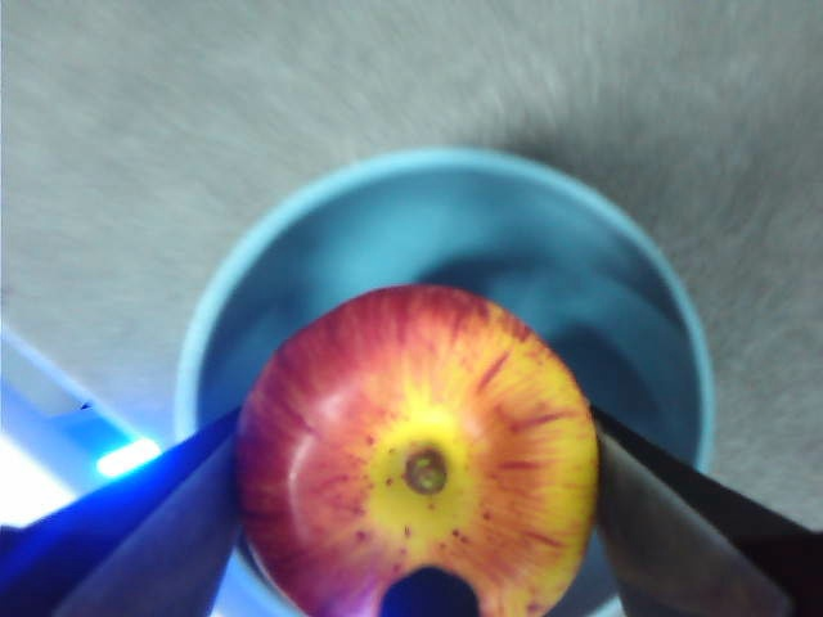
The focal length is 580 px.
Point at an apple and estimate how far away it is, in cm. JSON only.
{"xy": [416, 433], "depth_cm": 9.4}
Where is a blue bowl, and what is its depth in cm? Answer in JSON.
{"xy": [495, 225], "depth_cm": 16.4}
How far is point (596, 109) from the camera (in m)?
0.182
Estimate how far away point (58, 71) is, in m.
0.186
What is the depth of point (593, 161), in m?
0.183
